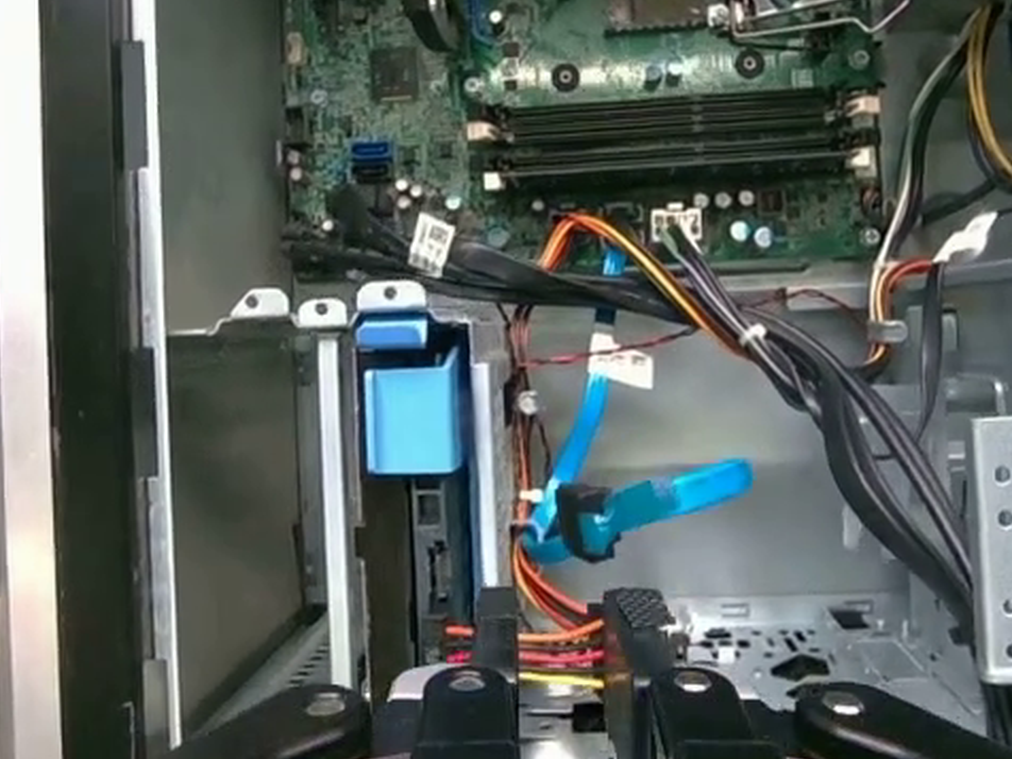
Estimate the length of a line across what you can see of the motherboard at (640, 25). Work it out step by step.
Physical size ≈ 24.1 cm
Opposite edges: (285, 25), (876, 25)
Size in the image = 876 - 285 = 591 px
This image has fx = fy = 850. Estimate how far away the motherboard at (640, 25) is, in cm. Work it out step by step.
Depth = focal length · physical size / size in the image = 850 · 24.1 / 591 = 34.7 cm
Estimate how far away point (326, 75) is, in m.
0.360
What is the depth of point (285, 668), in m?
0.283
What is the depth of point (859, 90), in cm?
32.9
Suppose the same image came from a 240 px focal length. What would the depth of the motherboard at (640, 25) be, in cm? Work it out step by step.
Depth = focal length · physical size / size in the image = 240 · 24.1 / 591 = 9.8 cm
